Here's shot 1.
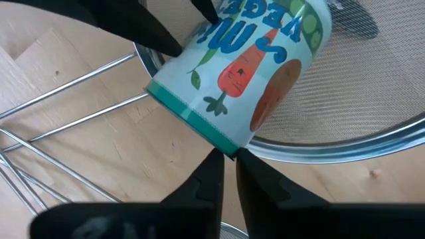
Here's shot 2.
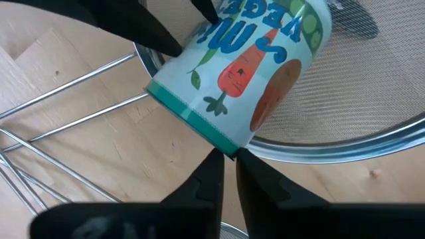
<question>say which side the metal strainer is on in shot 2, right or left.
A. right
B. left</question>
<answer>A. right</answer>
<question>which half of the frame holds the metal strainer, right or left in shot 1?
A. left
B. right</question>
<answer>B. right</answer>
